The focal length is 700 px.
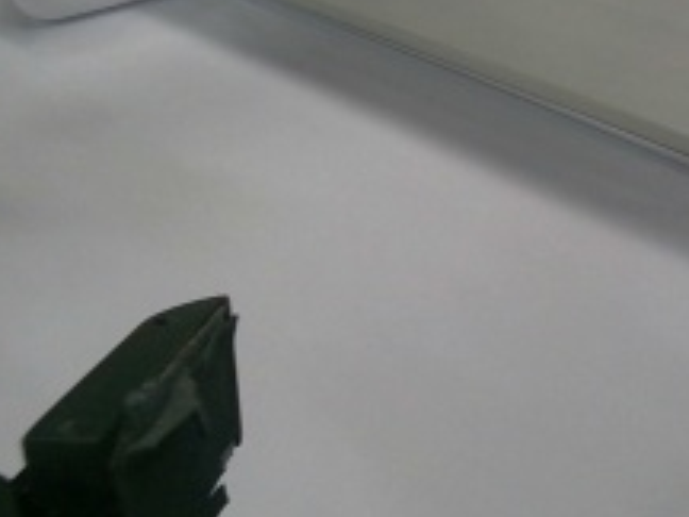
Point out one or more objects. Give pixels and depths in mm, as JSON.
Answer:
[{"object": "rack", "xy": [645, 46], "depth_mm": 315}]

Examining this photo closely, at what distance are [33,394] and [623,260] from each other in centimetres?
23.5

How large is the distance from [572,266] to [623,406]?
0.205 feet

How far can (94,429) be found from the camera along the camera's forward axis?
0.224 ft

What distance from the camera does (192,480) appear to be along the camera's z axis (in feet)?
0.26

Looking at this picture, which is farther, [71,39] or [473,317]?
[71,39]

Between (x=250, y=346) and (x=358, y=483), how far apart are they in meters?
0.07

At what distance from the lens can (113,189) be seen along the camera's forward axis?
0.35 metres

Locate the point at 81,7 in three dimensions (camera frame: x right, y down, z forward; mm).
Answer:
(-157, -151, 449)

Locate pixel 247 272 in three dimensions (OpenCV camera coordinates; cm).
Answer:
(-3.9, 0.6, 29.7)

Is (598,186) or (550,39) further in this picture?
(550,39)

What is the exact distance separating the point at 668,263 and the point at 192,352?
22.2 cm

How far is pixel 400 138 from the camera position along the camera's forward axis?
12.97 inches

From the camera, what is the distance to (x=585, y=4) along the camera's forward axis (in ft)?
1.13

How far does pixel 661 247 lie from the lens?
0.26m

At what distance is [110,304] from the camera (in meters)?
0.30

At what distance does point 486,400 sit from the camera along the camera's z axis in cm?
23.6
